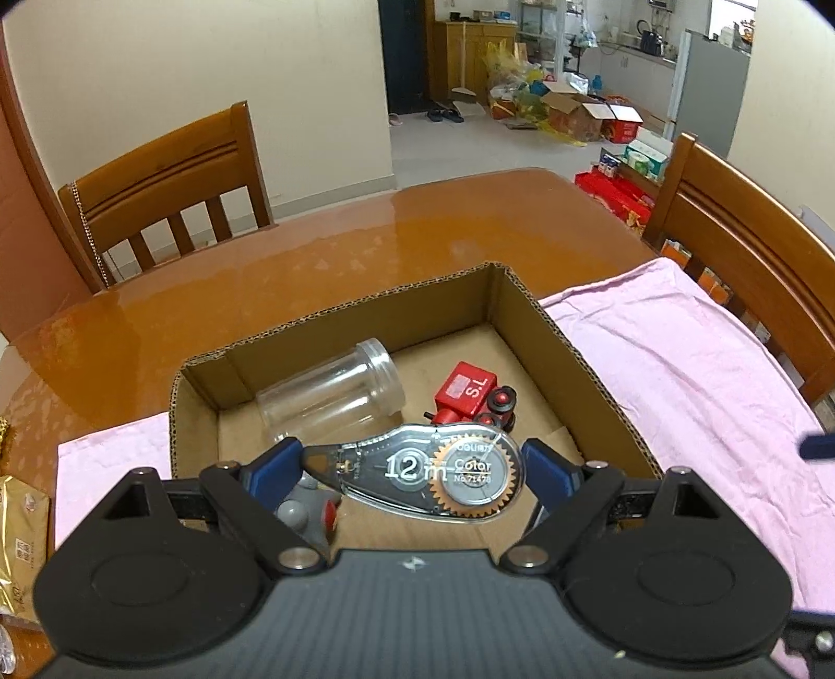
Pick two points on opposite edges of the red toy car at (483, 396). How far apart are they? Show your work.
Physical size: about 5.2 cm
Edge pixels: (437, 391), (516, 400)
Size in pixels = sqrt((516 - 437)^2 + (400 - 391)^2) = 80 px
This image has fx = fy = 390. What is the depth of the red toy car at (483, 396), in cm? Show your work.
Depth = focal length * physical size / size in pixels = 390 * 5.2 / 80 = 25.4 cm
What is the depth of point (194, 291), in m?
0.399
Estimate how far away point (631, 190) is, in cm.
137.1
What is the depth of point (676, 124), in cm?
144.3
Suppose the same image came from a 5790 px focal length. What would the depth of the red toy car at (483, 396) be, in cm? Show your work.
Depth = focal length * physical size / size in pixels = 5790 * 5.2 / 80 = 376.4 cm
